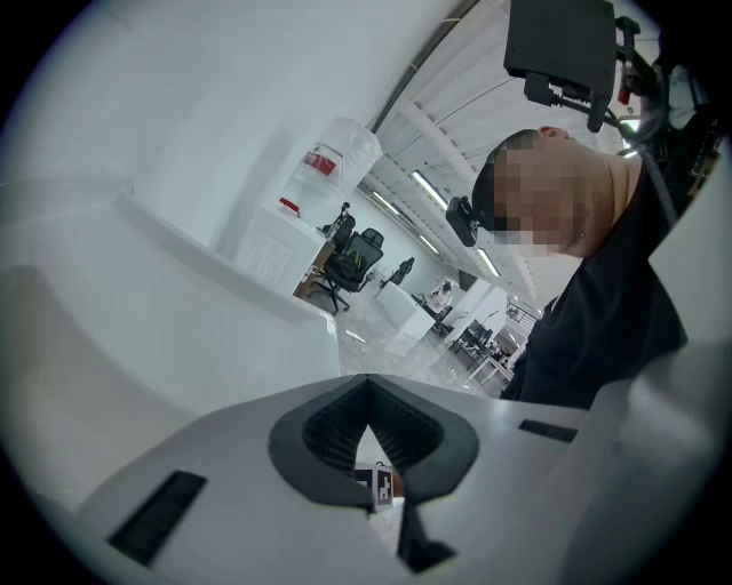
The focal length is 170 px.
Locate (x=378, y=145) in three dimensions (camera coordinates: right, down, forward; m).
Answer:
(0.044, -0.616, 0.590)

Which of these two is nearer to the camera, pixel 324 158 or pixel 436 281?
pixel 324 158

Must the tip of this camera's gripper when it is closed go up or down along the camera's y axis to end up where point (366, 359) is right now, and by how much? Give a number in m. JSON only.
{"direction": "down", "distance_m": 0.782}

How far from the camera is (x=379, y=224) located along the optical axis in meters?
5.110

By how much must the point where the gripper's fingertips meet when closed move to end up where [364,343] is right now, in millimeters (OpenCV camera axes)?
(-52, 652, 2247)

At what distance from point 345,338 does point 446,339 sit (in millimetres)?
4089

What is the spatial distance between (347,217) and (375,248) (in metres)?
0.673

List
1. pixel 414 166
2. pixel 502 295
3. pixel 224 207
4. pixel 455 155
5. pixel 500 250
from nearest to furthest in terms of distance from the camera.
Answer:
1. pixel 224 207
2. pixel 455 155
3. pixel 414 166
4. pixel 500 250
5. pixel 502 295

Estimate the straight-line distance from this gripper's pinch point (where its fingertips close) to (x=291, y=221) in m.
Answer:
0.646

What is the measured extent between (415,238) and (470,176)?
115.68 inches

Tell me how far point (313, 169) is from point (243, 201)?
0.392 meters

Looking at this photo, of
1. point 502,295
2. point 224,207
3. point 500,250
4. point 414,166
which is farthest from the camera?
point 502,295

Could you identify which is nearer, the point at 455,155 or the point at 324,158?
the point at 324,158

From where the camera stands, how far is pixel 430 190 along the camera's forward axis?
3027mm

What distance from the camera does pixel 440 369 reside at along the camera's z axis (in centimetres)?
320.4

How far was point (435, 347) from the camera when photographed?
4.058 m

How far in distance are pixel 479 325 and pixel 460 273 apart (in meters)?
1.771

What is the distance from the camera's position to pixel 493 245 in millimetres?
3700

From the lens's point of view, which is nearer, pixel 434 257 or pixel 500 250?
pixel 500 250

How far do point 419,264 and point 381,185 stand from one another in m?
2.794

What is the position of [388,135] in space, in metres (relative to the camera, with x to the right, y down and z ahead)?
(0.406, -3.078, 2.655)

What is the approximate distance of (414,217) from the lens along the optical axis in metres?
5.193

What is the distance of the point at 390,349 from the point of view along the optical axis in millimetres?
2694

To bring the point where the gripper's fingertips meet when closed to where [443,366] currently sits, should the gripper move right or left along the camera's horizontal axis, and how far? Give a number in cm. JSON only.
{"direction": "right", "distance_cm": 164.1}

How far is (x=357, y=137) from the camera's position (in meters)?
0.538

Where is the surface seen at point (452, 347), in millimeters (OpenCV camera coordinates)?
(2665, 1728, 4973)

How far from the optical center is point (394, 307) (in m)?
3.986
